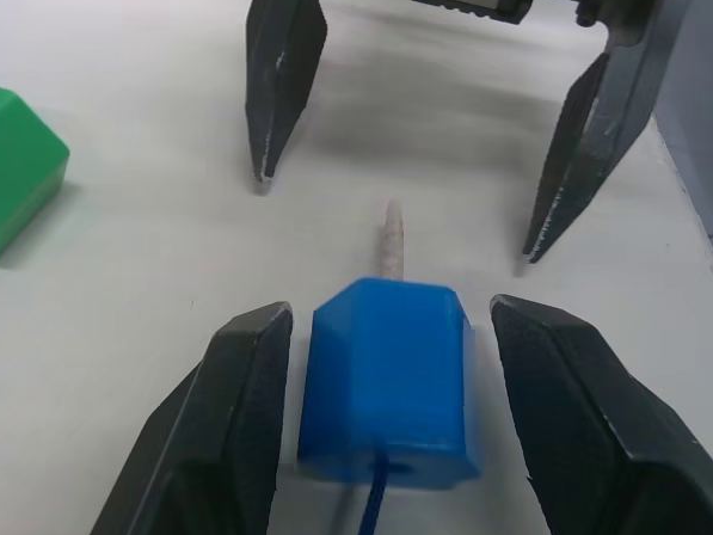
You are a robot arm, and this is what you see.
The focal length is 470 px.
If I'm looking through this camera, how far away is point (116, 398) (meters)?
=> Looks like 0.096 meters.
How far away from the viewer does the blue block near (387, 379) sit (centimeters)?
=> Looks like 7.6 centimeters.
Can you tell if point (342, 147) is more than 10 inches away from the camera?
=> No.
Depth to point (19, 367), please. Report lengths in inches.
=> I'd estimate 3.8 inches.
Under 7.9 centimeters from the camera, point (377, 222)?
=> No.
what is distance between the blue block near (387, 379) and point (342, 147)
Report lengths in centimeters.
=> About 8.8 centimeters, straight-line.
